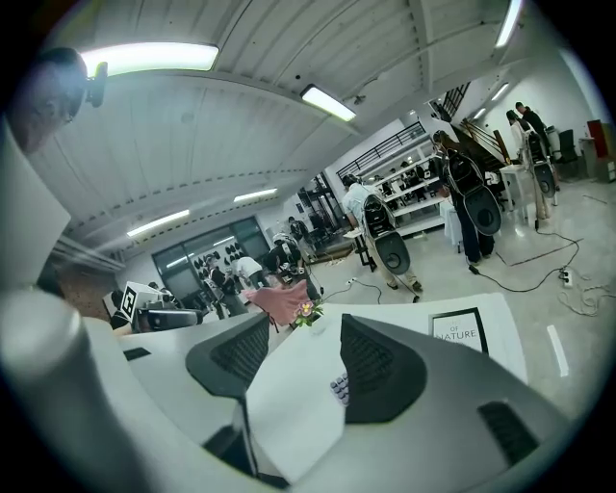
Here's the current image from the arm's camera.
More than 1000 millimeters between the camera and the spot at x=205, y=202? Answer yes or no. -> yes
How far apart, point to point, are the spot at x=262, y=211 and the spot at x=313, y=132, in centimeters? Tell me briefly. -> Going straight from the spot at x=262, y=211 to the spot at x=313, y=132 covers 325.4 centimeters.
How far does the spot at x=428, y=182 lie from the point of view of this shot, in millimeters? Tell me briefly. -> The spot at x=428, y=182 has a depth from the camera of 2182 millimeters.
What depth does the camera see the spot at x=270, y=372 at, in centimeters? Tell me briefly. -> In camera coordinates, the spot at x=270, y=372 has a depth of 44.5 centimeters.
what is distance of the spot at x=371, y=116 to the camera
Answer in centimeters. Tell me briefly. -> From where the picture was taken, the spot at x=371, y=116 is about 258.8 centimeters away.
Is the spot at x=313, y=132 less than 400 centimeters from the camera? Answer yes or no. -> yes
